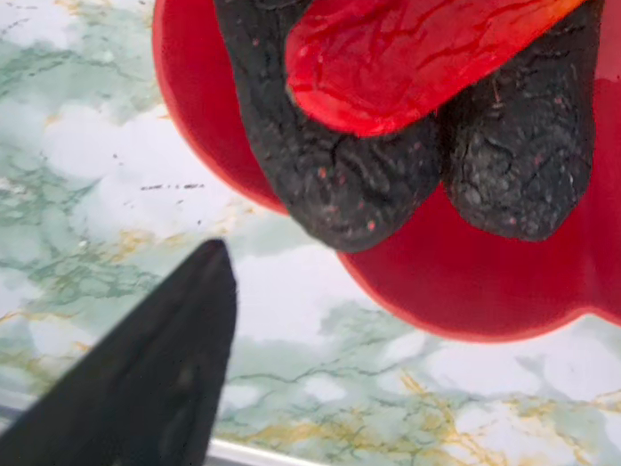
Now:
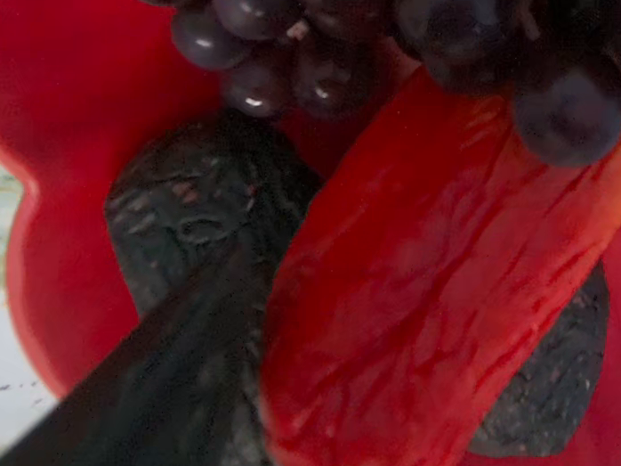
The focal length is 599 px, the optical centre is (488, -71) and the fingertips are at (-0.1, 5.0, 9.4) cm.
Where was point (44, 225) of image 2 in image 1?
[175, 3]
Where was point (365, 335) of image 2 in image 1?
[347, 11]
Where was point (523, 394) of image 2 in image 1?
[510, 168]
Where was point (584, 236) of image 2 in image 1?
out of view
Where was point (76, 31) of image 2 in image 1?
out of view
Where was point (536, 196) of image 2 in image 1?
out of view
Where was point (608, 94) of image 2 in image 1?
out of view
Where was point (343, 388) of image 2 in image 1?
[331, 37]
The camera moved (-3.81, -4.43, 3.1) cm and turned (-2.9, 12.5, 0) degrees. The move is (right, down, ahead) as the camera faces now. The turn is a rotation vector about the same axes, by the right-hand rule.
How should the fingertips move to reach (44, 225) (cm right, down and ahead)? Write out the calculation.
Same point in image 1: (175, 3)
Lens distortion: small
Without the rotation = (175, 3) rotated by (2.9, -12.5, 0) degrees = (-14, -19)
Parallax in y = -19 - 225 = -244 px
Pixels from centre = -19 - (-71) = 52 px
Depth = (focal length · move down - pixels from centre · move ahead) / parallax = (599 · (-4.43) - 52 · 3.1) / (-244) = (-2653.57 - 161.2) / (-244) = -2814.77 / (-244) = 11.5 cm
Right of the camera ≈ -8.6 cm
Down from the camera ≈ 5.4 cm
From the fingertips = (right, down, depth) - fingertips = (-8.6, 5.4, 11.5) - (-0.1, 5.0, 9.4) = (-8.5, 0.4, 2.1) cm
Between the fingers? no
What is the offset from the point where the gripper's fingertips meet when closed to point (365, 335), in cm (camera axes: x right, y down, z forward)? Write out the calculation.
Same point in image 1: (347, 11)
Lens distortion: small
Without the rotation = (347, 11) rotated by (2.9, -12.5, 0) degrees = (200, -14)
Parallax in y = -14 - 335 = -349 px
Pixels from centre = -14 - (-71) = 57 px
Depth = (focal length · move down - pixels from centre · move ahead) / parallax = (599 · (-4.43) - 57 · 3.1) / (-349) = (-2653.57 - 176.7) / (-349) = -2830.27 / (-349) = 8.1 cm
Right of the camera ≈ -1.7 cm
Down from the camera ≈ 5.2 cm
From the fingertips = (right, down, depth) - fingertips = (-1.7, 5.2, 8.1) - (-0.1, 5.0, 9.4) = (-1.6, 0.2, -1.3) cm
Between the fingers? yes
